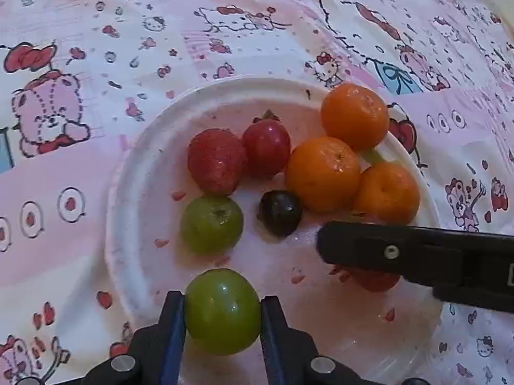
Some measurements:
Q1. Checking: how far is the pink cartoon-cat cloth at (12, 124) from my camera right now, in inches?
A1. 5.9 in.

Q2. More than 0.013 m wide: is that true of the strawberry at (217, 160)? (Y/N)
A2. Y.

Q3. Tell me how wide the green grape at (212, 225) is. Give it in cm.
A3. 3.0 cm.

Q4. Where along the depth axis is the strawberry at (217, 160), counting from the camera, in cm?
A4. 15.5 cm.

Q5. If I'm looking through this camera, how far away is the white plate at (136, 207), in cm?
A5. 15.0 cm.

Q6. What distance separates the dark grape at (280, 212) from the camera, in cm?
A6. 17.0 cm.

